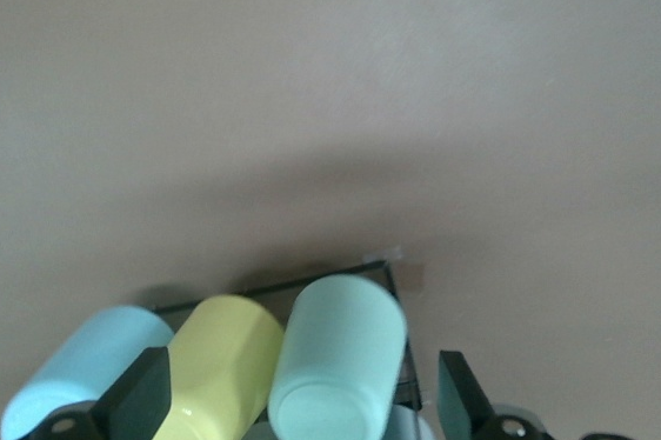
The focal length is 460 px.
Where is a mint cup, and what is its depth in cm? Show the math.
Pixel: (335, 364)
Edge pixels: (280, 355), (396, 384)
Apparent span = √((396 - 280)² + (384 - 355)²) = 120 px
Physical span ≈ 6.1 cm
Distance from the camera = focal length × physical span / apparent span = 460 × 6.1 / 120 = 23.4 cm
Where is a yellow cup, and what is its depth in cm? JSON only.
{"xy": [222, 381], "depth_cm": 23.6}
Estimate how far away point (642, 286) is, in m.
0.356
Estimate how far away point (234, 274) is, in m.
0.374
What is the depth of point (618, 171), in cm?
34.1
